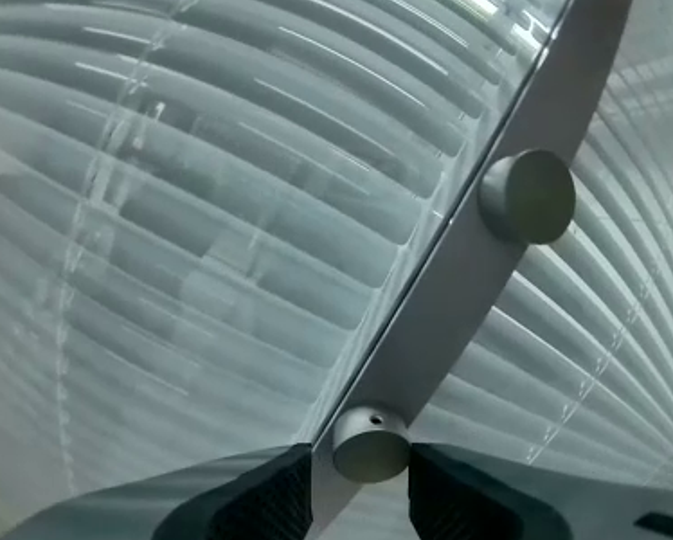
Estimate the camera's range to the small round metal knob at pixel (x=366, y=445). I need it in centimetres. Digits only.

9.0

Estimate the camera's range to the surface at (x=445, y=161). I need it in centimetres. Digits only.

11.6

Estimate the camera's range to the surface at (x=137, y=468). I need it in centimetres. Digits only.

13.0

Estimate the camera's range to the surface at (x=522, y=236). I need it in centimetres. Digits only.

7.3

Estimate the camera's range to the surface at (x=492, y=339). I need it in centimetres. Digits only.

14.0

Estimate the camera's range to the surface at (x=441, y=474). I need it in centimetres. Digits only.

6.3

